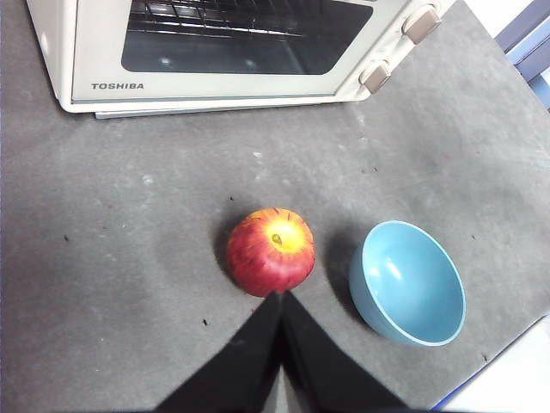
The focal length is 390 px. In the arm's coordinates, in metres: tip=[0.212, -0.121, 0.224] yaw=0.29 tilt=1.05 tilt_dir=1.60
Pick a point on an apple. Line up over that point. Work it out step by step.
Apple: at (270, 247)
Going straight down, the gripper lands at: (165, 411)
Error right in the image ≈ 0.049 m
Error up in the image ≈ 0.106 m
Image right, in the arm's axes = (cos(yaw), sin(yaw)) = (cos(0.29), sin(0.29)) = (0.958, 0.286)
Image up, in the arm's axes = (-sin(yaw), cos(yaw)) = (-0.286, 0.958)
Move = error right · image right + error up · image up = 0.049 · (0.958, 0.286) + 0.106 · (-0.286, 0.958) = (0.017, 0.116) m
Goal = tip + move = (0.212, -0.121) + (0.017, 0.116) = (0.229, -0.005) m
Length of the move = √(0.017² + 0.116²) = 0.117 m
Already lined up (within 0.02 m)? 0.117 ≥ 0.02, so no
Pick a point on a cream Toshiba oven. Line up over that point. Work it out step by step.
Cream Toshiba oven: at (123, 58)
Going straight down, the gripper lands at: (165, 411)
Error right in the image ≈ -0.089 m
Error up in the image ≈ 0.221 m
Image right, in the arm's axes = (cos(yaw), sin(yaw)) = (cos(0.29), sin(0.29)) = (0.958, 0.286)
Image up, in the arm's axes = (-sin(yaw), cos(yaw)) = (-0.286, 0.958)
Move = error right · image right + error up · image up = -0.089 · (0.958, 0.286) + 0.221 · (-0.286, 0.958) = (-0.148, 0.186) m
Goal = tip + move = (0.212, -0.121) + (-0.148, 0.186) = (0.064, 0.065) m
Length of the move = √((-0.148)² + 0.186²) = 0.238 m
Already lined up (within 0.02 m)? 0.238 ≥ 0.02, so no
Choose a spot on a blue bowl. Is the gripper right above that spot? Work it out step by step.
Blue bowl: at (406, 284)
Going straight down, the gripper lands at: (165, 411)
Error right in the image ≈ 0.234 m
Error up in the image ≈ 0.137 m
Image right, in the arm's axes = (cos(yaw), sin(yaw)) = (cos(0.29), sin(0.29)) = (0.958, 0.286)
Image up, in the arm's axes = (-sin(yaw), cos(yaw)) = (-0.286, 0.958)
Move = error right · image right + error up · image up = 0.234 · (0.958, 0.286) + 0.137 · (-0.286, 0.958) = (0.185, 0.198) m
Goal = tip + move = (0.212, -0.121) + (0.185, 0.198) = (0.397, 0.077) m
Length of the move = √(0.185² + 0.198²) = 0.271 m
Lined up (within 0.02 m)? 0.271 ≥ 0.02, so no
